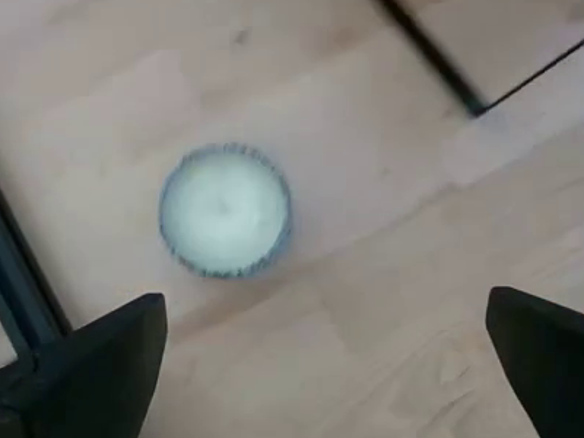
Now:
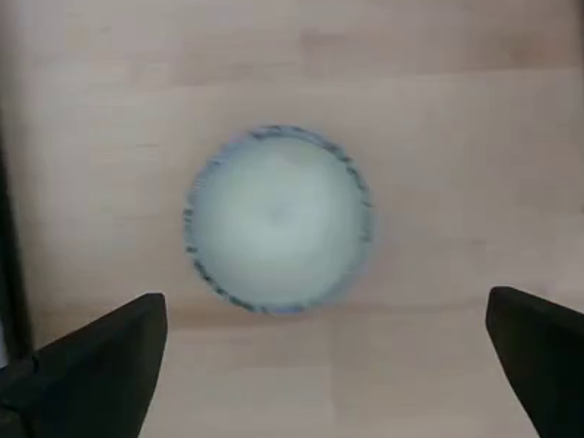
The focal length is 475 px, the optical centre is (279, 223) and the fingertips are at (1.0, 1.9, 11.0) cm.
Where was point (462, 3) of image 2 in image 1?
[290, 29]
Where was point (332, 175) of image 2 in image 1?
[246, 166]
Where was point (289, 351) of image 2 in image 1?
[290, 309]
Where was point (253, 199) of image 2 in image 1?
[200, 203]
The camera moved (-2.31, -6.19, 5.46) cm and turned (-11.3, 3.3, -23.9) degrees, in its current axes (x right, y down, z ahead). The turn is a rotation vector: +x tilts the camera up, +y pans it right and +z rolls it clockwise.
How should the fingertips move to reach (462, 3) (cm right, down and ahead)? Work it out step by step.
Match in image 1: (290, 29)
Lens distortion: small
Corrected for the turn = (290, 29) rotated by (11.3, -3.3, 23.9) degrees = (369, -69)
Parallax in x = 369 - 462 = -93 px
Pixels from centre = 369 - 279 = 90 px
Depth = (focal length × move right - pixels from centre × move ahead) / parallax = (475 × (-2.31) - 90 × 5.46) / (-93) = (-1097.25 - 491.4) / (-93) = -1588.65 / (-93) = 17.1 cm
Right of the camera = (x - centre x) × depth / focal length = (462 - 279) × 17.1 / 475 = 6.6 cm
Down from the camera = (y - centre y) × depth / focal length = (3 - 223) × 17.1 / 475 = -7.9 cm
Offset = (right, down, depth) - fingertips = (6.6, -7.9, 17.1) - (1.0, 1.9, 11.0) = (5.6, -9.8, 6.1) cm
Would closing now pinch that exact spot? no
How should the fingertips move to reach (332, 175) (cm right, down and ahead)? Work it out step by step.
Match in image 1: (246, 166)
Lens distortion: small
Corrected for the turn = (246, 166) rotated by (11.3, -3.3, 23.9) degrees = (264, 55)
Parallax in y = 55 - 175 = -120 px
Pixels from centre = 55 - 223 = -168 px
Depth = (focal length × move down - pixels from centre × move ahead) / parallax = (475 × (-6.19) - (-168) × 5.46) / (-120) = (-2940.25 - (-917.28)) / (-120) = -2022.97 / (-120) = 16.9 cm
Right of the camera = (x - centre x) × depth / focal length = (332 - 279) × 16.9 / 475 = 1.9 cm
Down from the camera = (y - centre y) × depth / focal length = (175 - 223) × 16.9 / 475 = -1.7 cm
Offset = (right, down, depth) - fingertips = (1.9, -1.7, 16.9) - (1.0, 1.9, 11.0) = (0.9, -3.6, 5.9) cm
Would closing now pinch that exact spot? no
